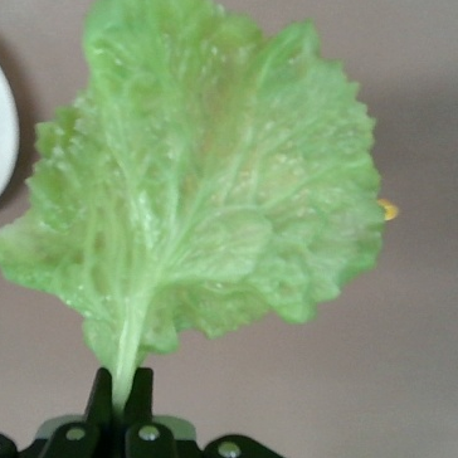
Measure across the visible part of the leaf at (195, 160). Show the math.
True size ≈ 10.8 cm
Edge pixels: (42, 290), (318, 58)
Size in the image = √((318 − 42)² + (290 − 58)²) = 361 px
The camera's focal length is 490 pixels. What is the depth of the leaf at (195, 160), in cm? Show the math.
Distance from the camera = focal length × true size / size in the image = 490 × 10.8 / 361 = 14.7 cm
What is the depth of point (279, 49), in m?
0.138
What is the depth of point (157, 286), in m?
0.144
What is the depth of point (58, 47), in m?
0.397
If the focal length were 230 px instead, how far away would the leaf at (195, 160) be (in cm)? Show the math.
Distance from the camera = focal length × true size / size in the image = 230 × 10.8 / 361 = 6.9 cm
